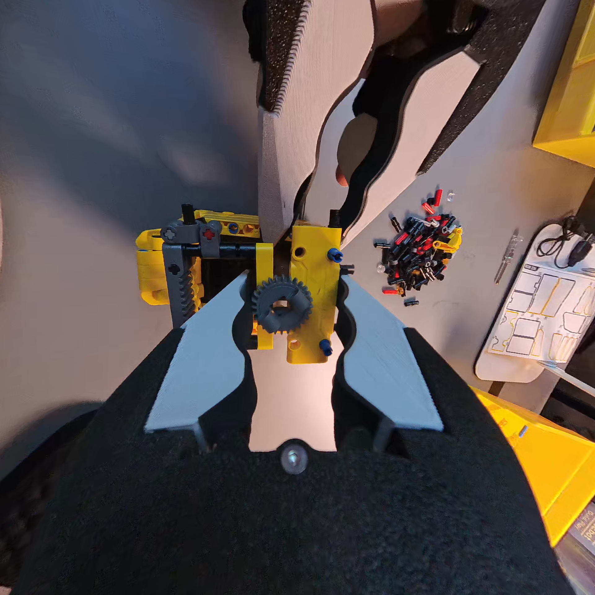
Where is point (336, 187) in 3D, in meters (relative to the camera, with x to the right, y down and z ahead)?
(0.034, -0.096, 0.220)

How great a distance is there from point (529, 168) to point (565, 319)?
0.739 feet

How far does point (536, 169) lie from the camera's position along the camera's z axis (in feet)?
0.94

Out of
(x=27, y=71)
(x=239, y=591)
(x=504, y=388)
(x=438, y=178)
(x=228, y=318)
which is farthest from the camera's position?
(x=504, y=388)

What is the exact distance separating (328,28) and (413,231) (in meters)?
0.20

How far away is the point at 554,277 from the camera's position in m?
0.33

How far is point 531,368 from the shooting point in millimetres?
398

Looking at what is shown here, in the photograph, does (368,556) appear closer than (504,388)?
Yes

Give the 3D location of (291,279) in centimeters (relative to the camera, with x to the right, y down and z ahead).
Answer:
(-0.3, -0.9, 12.1)

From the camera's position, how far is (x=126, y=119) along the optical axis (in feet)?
0.54

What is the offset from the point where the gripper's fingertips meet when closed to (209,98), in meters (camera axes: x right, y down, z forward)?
(-0.061, -0.124, 0.021)

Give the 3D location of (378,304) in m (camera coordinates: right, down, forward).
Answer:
(0.034, 0.003, 0.106)

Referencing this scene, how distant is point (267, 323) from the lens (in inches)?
4.41

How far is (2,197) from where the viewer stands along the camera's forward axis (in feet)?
0.51

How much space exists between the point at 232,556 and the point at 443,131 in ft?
0.49

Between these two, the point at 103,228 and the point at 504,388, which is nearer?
the point at 103,228

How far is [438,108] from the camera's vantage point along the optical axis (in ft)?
0.33

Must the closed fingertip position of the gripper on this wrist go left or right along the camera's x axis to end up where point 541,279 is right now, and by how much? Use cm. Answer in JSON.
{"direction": "right", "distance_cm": 32.4}

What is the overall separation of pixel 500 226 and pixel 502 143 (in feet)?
0.29

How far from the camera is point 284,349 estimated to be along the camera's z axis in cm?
25.2

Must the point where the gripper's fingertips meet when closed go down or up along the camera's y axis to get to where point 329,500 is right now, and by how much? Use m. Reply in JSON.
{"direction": "down", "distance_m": 0.052}

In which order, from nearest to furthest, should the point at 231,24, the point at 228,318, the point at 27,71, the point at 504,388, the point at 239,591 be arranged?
the point at 239,591 < the point at 228,318 < the point at 27,71 < the point at 231,24 < the point at 504,388

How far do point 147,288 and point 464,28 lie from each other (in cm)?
18.0

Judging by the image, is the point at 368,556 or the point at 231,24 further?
the point at 231,24

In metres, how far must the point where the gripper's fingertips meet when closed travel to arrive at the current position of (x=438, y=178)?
0.20

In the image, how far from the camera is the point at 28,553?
0.672 feet

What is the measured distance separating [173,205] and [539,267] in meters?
0.43
